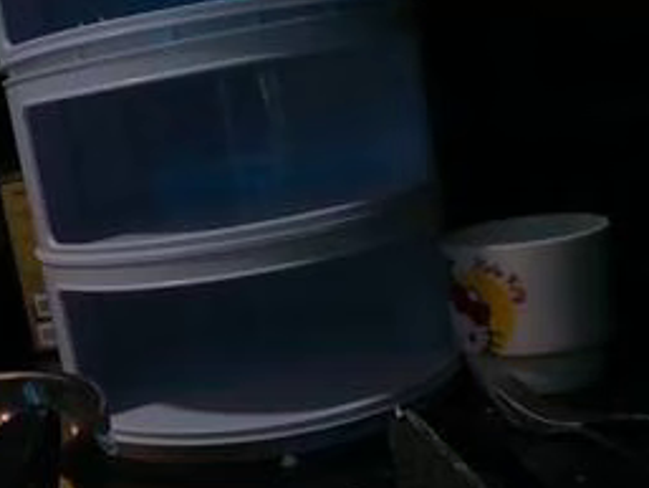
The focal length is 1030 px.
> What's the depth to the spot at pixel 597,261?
Close to 21.1 in.
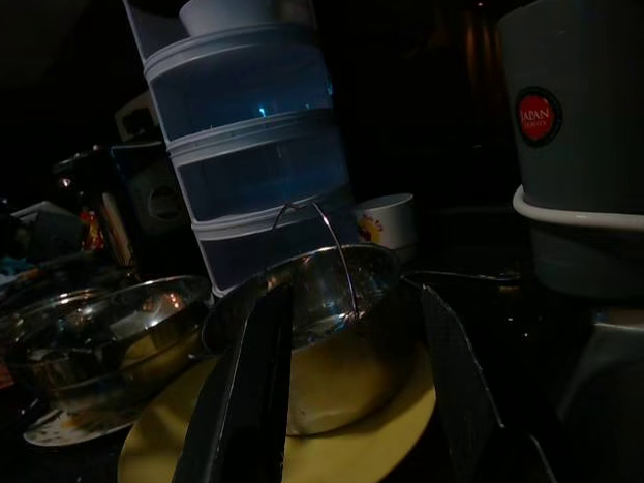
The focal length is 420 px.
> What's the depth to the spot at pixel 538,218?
Close to 13.7 in.
